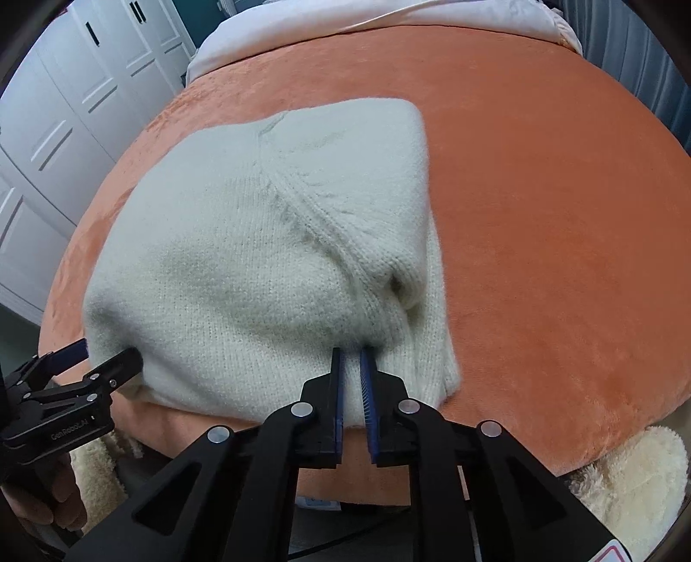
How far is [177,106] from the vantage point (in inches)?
19.93

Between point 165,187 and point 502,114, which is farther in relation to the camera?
point 502,114

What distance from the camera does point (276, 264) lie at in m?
0.117

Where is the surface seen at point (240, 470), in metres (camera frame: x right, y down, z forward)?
(-0.031, 0.052, 0.060)

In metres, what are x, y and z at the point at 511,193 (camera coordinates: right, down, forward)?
(0.142, -0.084, 0.190)

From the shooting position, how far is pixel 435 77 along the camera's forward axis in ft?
1.005

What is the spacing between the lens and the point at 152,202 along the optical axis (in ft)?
0.498

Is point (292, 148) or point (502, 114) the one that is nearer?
point (292, 148)

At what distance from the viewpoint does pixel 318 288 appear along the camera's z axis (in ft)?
0.357

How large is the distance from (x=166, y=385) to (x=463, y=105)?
0.416m

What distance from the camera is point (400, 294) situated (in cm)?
11.1

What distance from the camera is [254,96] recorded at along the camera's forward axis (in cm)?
37.5

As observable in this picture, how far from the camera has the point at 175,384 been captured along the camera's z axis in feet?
0.421

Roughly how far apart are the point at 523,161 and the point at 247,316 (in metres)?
0.279

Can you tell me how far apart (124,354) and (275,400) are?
111mm

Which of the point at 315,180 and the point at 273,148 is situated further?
the point at 273,148

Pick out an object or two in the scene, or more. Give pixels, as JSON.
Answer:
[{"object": "fluffy cream rug", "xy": [630, 471]}, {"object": "pale pink duvet", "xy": [388, 17]}]

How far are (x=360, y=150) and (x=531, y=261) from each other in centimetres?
14.3
